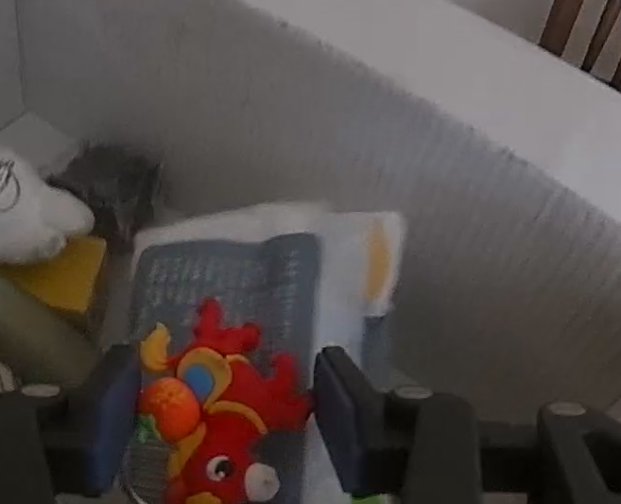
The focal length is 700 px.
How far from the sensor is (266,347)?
15.7 cm

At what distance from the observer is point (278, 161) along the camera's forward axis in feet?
0.764

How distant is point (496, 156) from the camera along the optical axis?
0.181 meters

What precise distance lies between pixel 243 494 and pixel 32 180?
13.6cm

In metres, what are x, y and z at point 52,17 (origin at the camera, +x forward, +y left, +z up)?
(0.257, 0.102, 0.093)

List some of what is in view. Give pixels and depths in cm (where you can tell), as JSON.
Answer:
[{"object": "blue-grey booklet", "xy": [237, 282]}, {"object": "red plush dragon keychain", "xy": [223, 419], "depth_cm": 13.9}]

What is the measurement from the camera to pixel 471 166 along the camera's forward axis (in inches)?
7.40

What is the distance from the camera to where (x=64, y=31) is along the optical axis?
0.259m

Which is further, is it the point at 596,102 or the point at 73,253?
the point at 596,102

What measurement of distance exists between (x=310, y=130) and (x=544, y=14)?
966mm

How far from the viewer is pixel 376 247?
0.192 meters

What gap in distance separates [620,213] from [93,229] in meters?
0.254

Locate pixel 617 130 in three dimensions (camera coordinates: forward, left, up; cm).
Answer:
(37.5, -17.8, 6.6)

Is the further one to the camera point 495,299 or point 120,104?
point 120,104

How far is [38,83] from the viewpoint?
0.290 meters

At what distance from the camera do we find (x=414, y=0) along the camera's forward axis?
0.419 m

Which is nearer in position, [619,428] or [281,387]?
[619,428]

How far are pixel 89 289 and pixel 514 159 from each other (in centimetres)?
13.9
